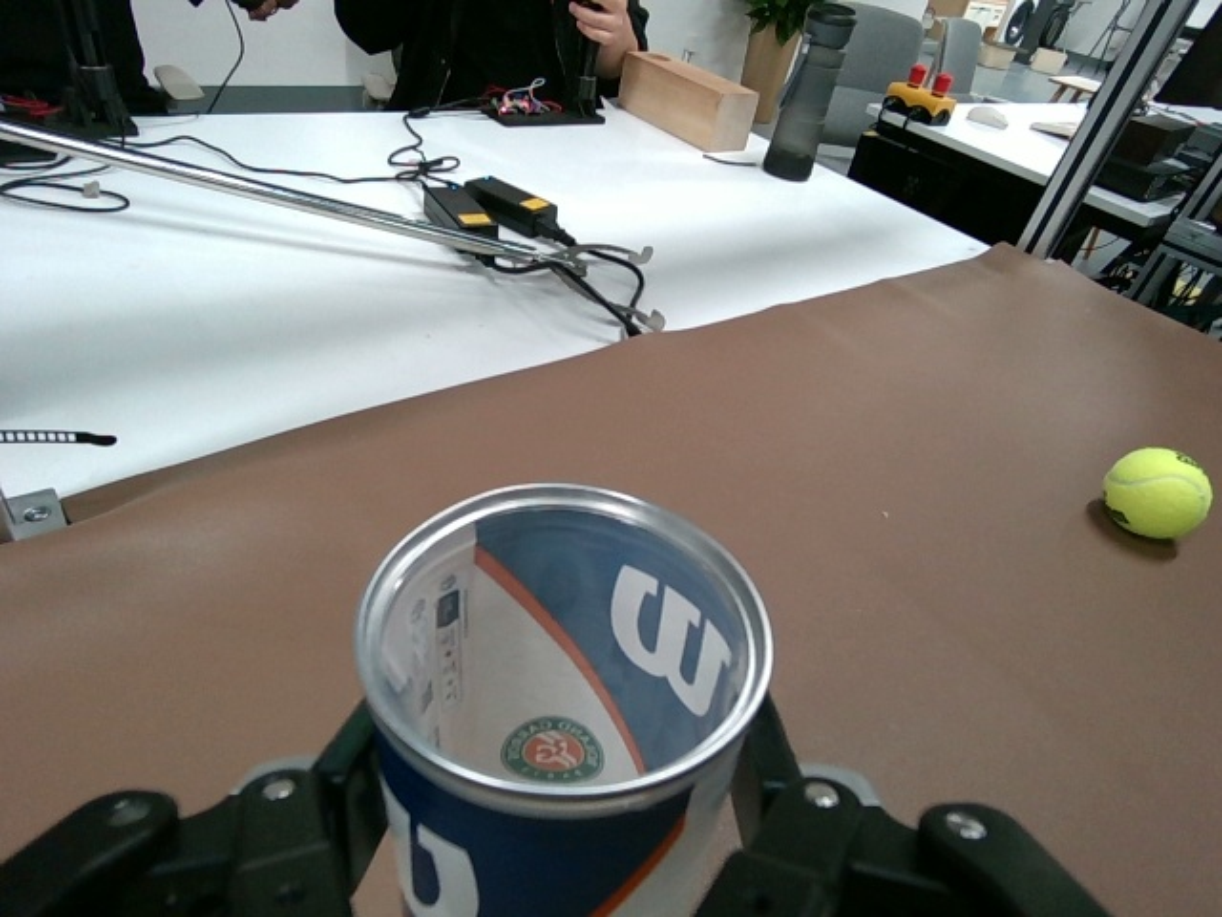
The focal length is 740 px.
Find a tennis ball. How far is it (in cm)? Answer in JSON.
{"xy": [1156, 491], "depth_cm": 53.8}
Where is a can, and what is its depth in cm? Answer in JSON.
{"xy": [566, 648], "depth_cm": 17.9}
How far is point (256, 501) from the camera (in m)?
0.430
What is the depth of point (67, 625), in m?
0.346
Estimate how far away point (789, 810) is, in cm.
11.0
